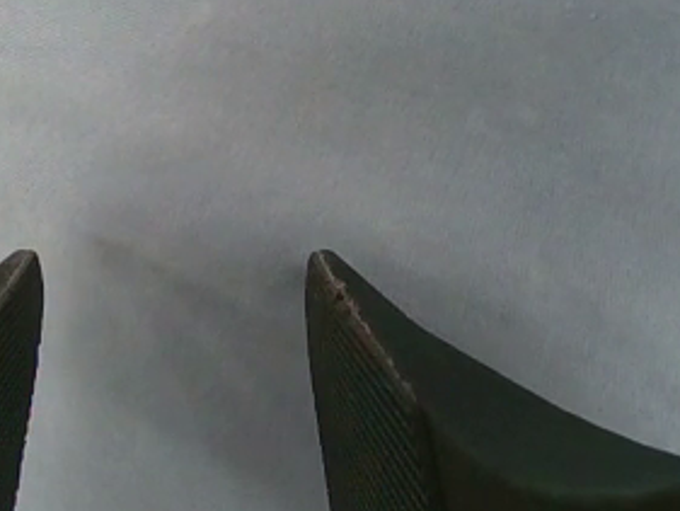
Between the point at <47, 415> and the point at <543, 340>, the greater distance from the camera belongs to the point at <47, 415>.
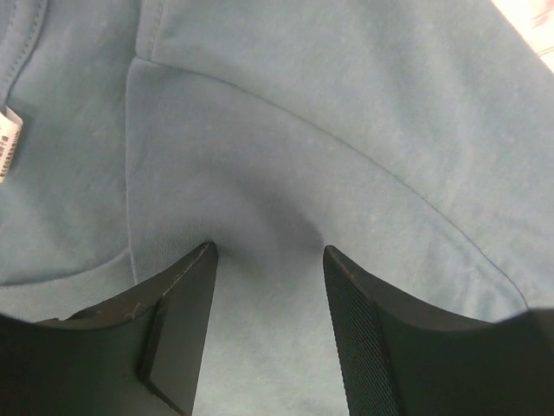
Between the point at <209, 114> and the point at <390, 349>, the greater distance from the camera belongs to the point at <209, 114>.
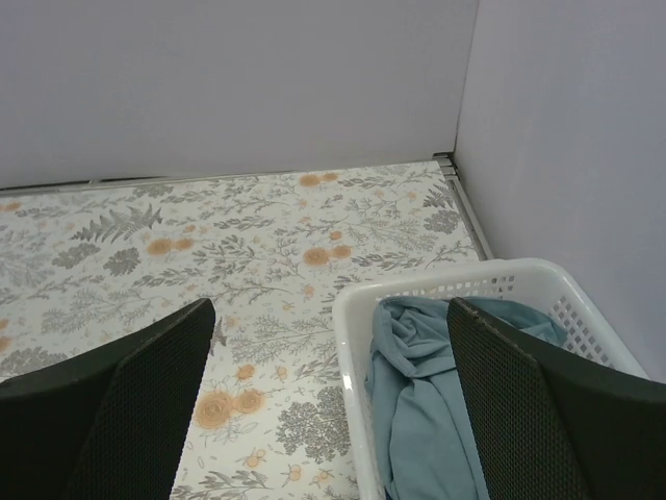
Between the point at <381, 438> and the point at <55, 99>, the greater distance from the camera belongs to the point at <55, 99>.
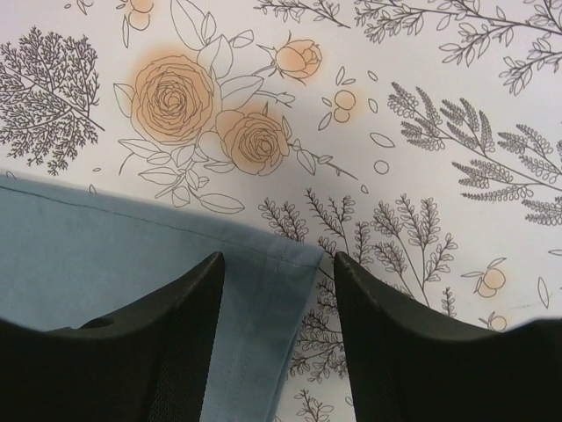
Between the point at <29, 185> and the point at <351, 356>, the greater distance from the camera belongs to the point at <29, 185>.
